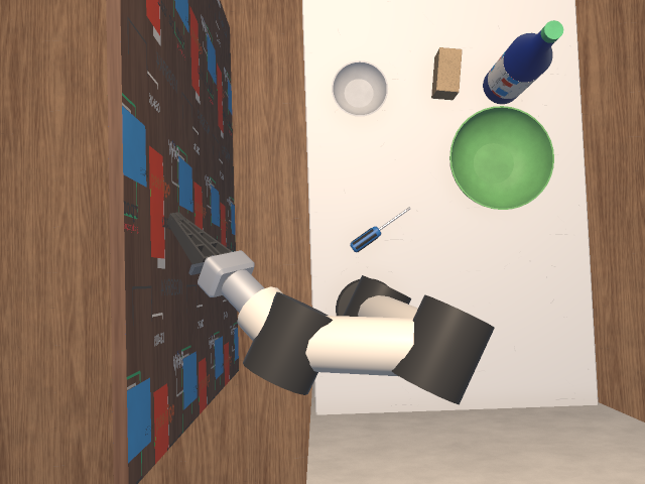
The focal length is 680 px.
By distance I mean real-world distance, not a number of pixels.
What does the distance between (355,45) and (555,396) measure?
2.615ft

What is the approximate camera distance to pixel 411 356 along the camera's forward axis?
2.575 feet

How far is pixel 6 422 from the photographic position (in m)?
2.168

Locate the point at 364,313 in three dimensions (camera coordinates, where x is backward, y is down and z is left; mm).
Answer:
(-1068, 112, -66)

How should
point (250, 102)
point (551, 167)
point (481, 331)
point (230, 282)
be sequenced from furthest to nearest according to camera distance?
1. point (250, 102)
2. point (551, 167)
3. point (230, 282)
4. point (481, 331)

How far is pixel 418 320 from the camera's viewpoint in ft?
2.624

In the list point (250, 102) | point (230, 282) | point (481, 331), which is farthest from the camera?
point (250, 102)

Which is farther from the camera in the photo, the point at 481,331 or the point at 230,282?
the point at 230,282

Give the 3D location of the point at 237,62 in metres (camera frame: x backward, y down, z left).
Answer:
(-2.240, -0.596, 0.282)

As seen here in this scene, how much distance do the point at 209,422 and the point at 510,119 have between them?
4.568ft

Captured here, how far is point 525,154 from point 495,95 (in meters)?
0.132

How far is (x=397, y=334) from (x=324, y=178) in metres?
0.595

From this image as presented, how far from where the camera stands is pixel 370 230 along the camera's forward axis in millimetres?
1314

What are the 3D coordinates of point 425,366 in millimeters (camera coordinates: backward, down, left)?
(-772, 142, -118)

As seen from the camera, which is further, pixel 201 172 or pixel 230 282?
pixel 201 172

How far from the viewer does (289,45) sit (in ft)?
7.362

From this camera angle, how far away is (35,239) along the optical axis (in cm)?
220.2

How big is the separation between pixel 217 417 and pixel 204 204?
0.864m

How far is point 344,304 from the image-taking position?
1291mm

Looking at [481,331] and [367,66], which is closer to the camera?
[481,331]

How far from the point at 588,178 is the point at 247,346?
4.077ft

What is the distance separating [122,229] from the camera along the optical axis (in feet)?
3.075

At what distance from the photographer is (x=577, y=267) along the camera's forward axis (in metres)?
1.332
